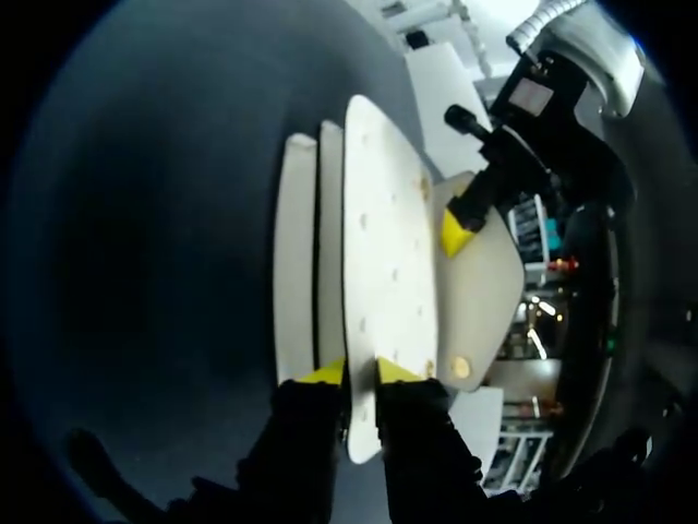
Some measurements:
Pixel (522, 110) sits 9.2 cm from the camera.
The camera is separated from pixel (374, 249) by 11.9 cm.
Given pixel (223, 229) and pixel (428, 98), the farther one from the lens is pixel (428, 98).
The range from the camera to pixel (298, 94) is 13.9 cm.
Between pixel (546, 371) and pixel (264, 284), the one more in the foreground is pixel (264, 284).
Going straight from pixel (264, 284) to pixel (546, 371) covers 445.9 cm.
